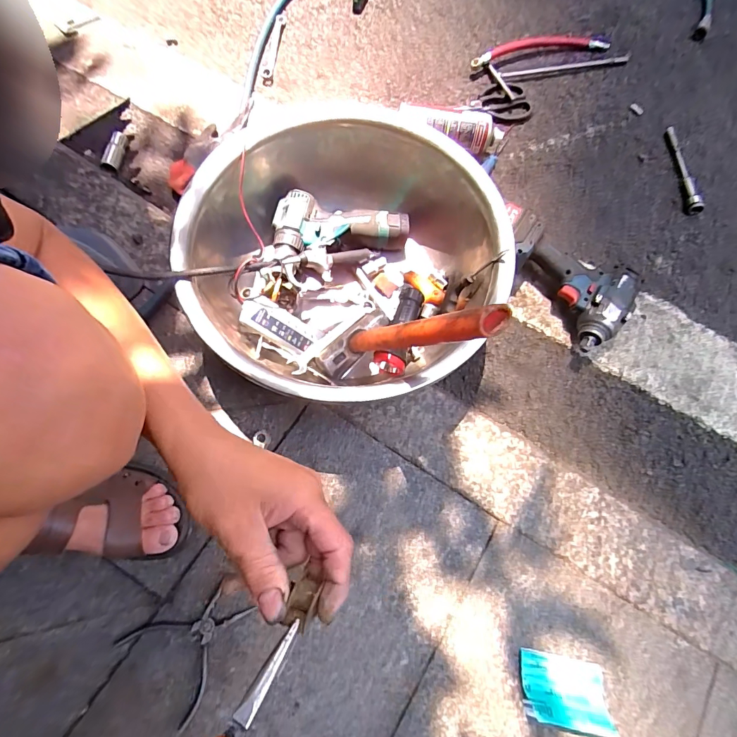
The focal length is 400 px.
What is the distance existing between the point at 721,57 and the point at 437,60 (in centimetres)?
63.0

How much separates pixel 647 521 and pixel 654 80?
872mm

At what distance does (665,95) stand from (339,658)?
1144 mm

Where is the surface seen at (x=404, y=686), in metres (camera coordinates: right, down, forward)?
(0.041, 0.369, 0.465)

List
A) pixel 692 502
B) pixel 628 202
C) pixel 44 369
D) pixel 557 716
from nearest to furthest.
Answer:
pixel 44 369, pixel 557 716, pixel 692 502, pixel 628 202

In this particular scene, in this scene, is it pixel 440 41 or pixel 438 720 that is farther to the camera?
pixel 440 41

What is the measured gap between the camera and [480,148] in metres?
0.71

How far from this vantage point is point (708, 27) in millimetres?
862

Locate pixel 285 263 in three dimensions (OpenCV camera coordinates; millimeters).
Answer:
(-113, -143, 548)

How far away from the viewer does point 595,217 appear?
0.69 m

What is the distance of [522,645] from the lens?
48.3 centimetres

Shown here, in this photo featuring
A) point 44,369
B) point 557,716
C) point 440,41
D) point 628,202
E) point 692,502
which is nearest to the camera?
point 44,369

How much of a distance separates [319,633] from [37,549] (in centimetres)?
32.2

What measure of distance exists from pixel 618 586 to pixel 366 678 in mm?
332

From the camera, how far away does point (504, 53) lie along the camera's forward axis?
0.79m

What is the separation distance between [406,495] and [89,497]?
14.65 inches

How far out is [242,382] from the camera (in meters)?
0.58

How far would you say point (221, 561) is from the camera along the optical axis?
0.50 meters

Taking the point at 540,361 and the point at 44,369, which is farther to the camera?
the point at 540,361

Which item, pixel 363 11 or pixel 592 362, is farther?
pixel 363 11

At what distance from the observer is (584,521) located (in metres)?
0.54

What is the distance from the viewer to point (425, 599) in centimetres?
49.5

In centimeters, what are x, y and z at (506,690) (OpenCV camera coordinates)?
(16.1, 37.5, 46.7)
